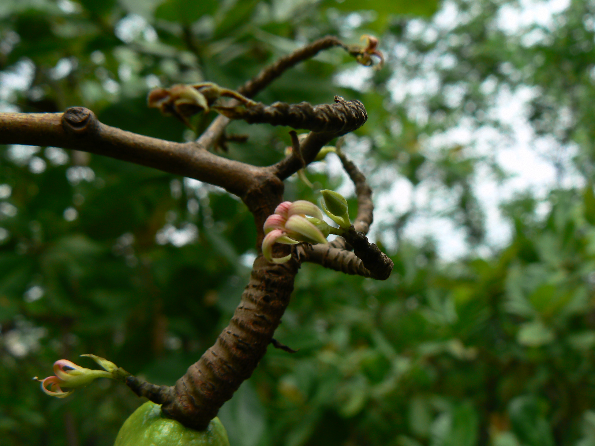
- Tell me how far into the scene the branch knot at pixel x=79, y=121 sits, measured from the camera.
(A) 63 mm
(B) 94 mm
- B
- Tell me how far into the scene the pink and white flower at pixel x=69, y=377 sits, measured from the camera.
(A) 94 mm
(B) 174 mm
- A
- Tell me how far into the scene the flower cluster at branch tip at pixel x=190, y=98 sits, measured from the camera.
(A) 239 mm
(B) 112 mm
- B
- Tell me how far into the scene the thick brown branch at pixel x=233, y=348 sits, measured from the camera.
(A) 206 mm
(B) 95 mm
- B
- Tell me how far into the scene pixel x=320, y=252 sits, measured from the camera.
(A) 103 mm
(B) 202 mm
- A
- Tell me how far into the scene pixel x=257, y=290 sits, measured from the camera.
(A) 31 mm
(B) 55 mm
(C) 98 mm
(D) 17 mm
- C
